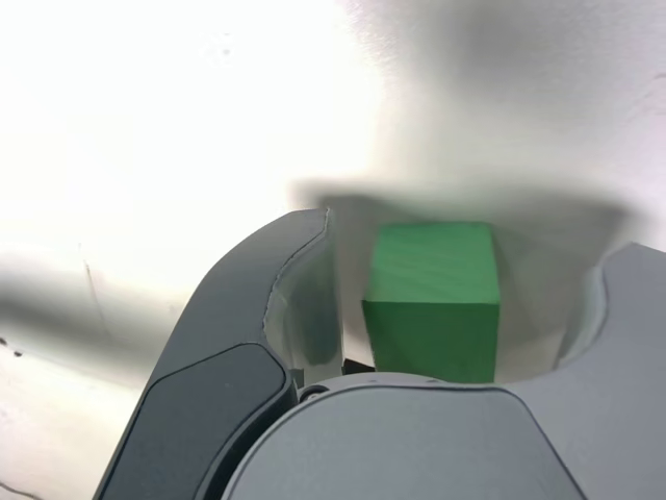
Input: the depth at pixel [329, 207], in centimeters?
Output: ~15.1 cm
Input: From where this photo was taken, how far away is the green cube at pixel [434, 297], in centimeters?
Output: ~11.7 cm
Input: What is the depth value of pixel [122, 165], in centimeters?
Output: ~16.0 cm
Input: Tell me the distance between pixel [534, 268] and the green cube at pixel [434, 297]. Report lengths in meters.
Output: ~0.055 m
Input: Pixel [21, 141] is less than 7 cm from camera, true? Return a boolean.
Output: False
